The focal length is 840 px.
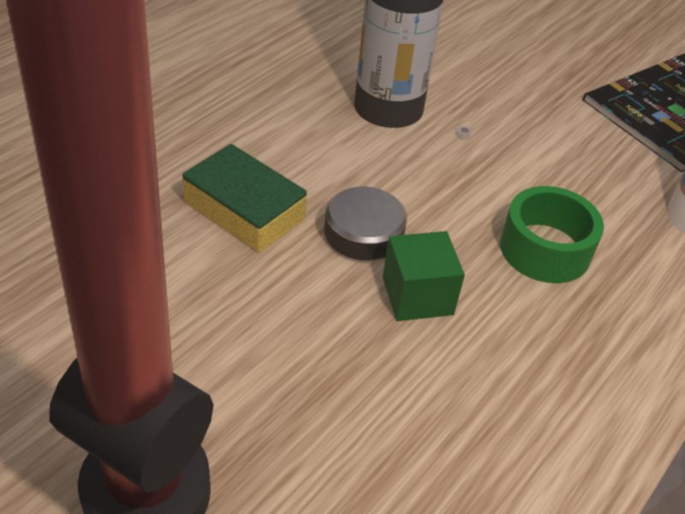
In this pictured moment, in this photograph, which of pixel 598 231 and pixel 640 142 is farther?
pixel 640 142

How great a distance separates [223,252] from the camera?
2.829 ft

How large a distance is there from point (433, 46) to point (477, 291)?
0.30 m

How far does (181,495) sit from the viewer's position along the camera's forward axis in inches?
25.03

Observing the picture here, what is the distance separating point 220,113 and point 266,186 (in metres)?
0.19

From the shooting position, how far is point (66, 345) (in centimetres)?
76.6

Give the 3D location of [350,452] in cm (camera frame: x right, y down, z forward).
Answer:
(0.7, 16.5, 71.2)

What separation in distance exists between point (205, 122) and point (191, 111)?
0.03m

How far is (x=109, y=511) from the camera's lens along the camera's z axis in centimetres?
62.2

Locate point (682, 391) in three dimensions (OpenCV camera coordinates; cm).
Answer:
(31.6, 12.5, 78.4)

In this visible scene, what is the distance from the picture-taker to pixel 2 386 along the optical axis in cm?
73.1

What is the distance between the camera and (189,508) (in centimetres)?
63.0

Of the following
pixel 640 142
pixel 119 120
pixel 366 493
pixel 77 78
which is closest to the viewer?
pixel 77 78

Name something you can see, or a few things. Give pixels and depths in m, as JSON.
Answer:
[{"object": "sponge", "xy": [245, 197], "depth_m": 0.862}, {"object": "block", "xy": [422, 276], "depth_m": 0.780}, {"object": "can", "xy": [363, 223], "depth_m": 0.857}]

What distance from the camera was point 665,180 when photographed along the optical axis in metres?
1.00

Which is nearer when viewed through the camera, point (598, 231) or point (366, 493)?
point (366, 493)

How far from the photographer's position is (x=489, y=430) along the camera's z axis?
0.74 metres

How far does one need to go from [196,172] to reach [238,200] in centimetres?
6.2
